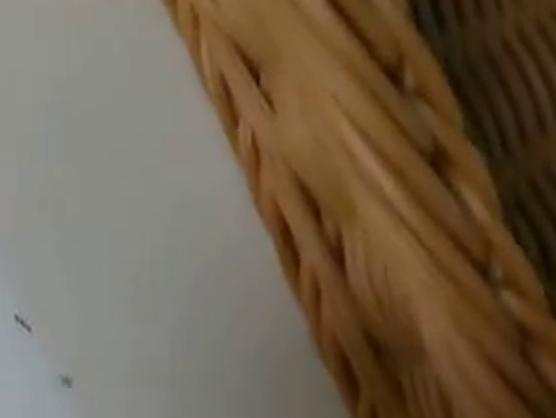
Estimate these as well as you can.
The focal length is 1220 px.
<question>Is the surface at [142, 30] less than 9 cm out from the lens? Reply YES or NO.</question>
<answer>NO</answer>
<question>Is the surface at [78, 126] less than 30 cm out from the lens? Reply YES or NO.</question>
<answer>YES</answer>
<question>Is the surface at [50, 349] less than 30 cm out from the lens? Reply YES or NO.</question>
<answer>YES</answer>
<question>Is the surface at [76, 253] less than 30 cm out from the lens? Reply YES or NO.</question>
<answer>YES</answer>
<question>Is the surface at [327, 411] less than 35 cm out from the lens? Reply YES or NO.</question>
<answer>YES</answer>
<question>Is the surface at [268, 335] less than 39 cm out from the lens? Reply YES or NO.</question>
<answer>YES</answer>
